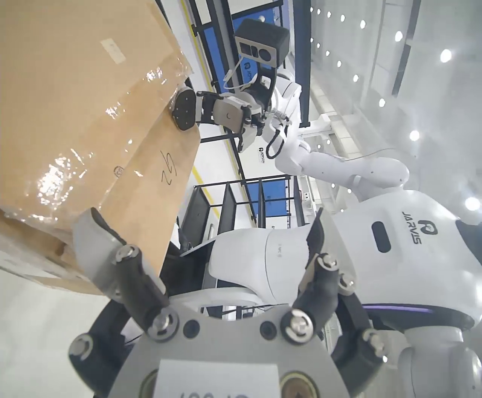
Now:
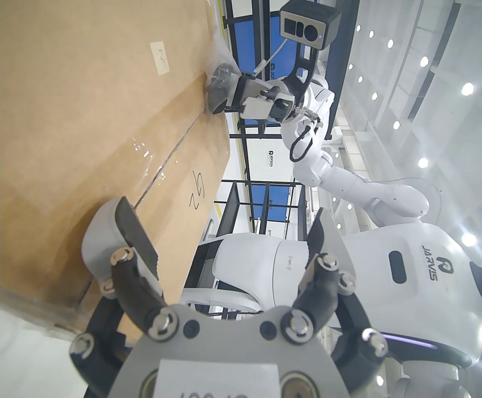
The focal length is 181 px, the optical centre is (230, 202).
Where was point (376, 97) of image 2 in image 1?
[357, 78]
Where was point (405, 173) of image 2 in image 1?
[398, 149]
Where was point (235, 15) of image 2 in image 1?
[203, 22]
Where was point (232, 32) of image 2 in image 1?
[203, 39]
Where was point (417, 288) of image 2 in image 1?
[402, 254]
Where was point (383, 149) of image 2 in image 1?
[372, 128]
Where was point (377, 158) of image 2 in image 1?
[367, 138]
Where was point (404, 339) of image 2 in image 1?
[399, 307]
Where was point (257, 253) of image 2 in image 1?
[249, 246]
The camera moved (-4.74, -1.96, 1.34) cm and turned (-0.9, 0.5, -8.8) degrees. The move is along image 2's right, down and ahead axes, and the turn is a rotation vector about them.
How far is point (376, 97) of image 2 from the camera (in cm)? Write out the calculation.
In image 1: (357, 78)
Lens distortion: too large to triangulate
Depth ≈ 405.4 cm
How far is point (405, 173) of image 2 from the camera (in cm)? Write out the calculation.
In image 1: (398, 149)
Lens distortion: too large to triangulate
Depth ≈ 344.8 cm
